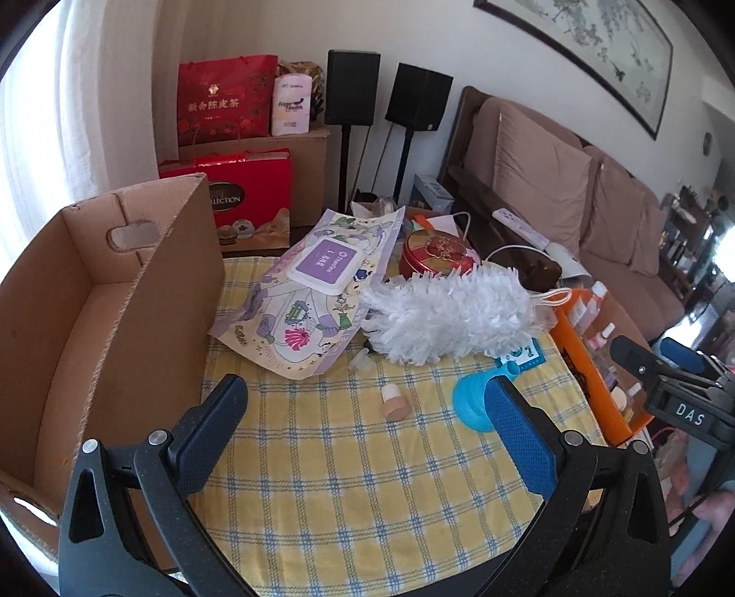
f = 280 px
(1) The red tin at (432, 252) is the target. Does the blue funnel need to go farther from the camera or closer to it to reach it? Answer with one word.
Solution: farther
(2) The blue card stays where it is. Does the small beige bottle need to be moved left or right to reach it?
Solution: right
(3) Which vertical direction in the frame gets the small beige bottle over to the red tin at (432, 252)?
Solution: up
(4) Which way does the blue funnel have to go in the picture to reach the red tin at (432, 252)? Up or down?
Solution: up
